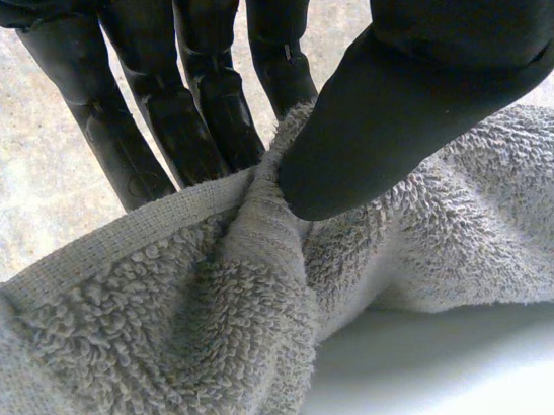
Next, the distance between the spot at [23, 221] and the spot at [11, 246]. (Unit: mm) Answer in a sentence. The distance is about 42 mm.
How much extra depth does the spot at [349, 12] have over the spot at [23, 221], in mm? Answer in a sentence. That's about 89 mm.
the spot at [306, 39] vs the spot at [2, 229], which is further away
Answer in a sentence. It would be the spot at [306, 39].
how far away is the spot at [262, 118] from the spot at [306, 39]
(Unit: mm) Tell me briefly. 138 mm or so.
how far away is the spot at [11, 246] from the camera in this shot
(Unit: mm) Answer in a sentence. I'd say 552 mm.
